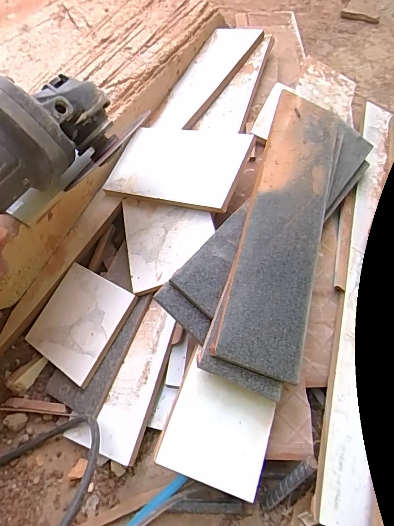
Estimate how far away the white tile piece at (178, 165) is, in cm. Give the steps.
Opposite edges: (103, 188), (254, 138)
Physical span: about 16.7 cm
Span in pixels = sqrt((254 - 103)^2 + (188 - 138)^2) = 159 px
Focal length: about 350 px
Depth = focal length * physical span / span in pixels = 350 * 16.7 / 159 = 36.8 cm
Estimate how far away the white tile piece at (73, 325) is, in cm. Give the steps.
Opposite edges: (108, 280), (54, 365)
Physical span: about 9.8 cm
Span in pixels = sqrt((108 - 54)^2 + (365 - 280)^2) = 101 px
Depth = focal length * physical span / span in pixels = 350 * 9.8 / 101 = 34.0 cm
